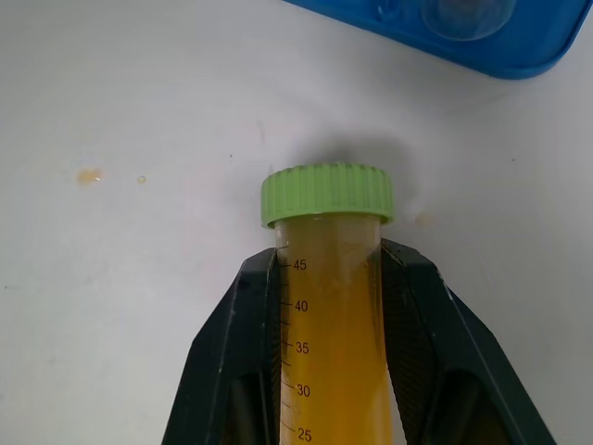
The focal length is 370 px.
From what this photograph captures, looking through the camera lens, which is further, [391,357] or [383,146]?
[383,146]

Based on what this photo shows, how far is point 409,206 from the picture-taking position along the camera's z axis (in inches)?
4.50

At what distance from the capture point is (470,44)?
120mm

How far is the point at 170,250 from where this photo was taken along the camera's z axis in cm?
12.8

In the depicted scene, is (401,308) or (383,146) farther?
(383,146)

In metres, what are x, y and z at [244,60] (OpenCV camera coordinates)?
(-0.017, -0.059, 0.134)

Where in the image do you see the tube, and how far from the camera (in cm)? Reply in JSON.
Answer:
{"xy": [330, 315], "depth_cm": 8.4}

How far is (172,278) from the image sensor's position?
126mm

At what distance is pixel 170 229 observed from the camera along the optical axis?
0.129 m

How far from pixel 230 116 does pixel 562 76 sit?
11.0cm

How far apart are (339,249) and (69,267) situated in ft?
0.345

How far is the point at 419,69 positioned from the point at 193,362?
4.49 inches

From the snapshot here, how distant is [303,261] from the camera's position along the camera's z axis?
0.285 feet

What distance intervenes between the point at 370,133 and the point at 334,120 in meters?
0.013

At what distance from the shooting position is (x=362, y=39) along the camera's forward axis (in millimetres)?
129

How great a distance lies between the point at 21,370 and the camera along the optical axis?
130 mm

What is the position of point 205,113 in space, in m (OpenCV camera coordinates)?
(-0.031, -0.039, 0.133)
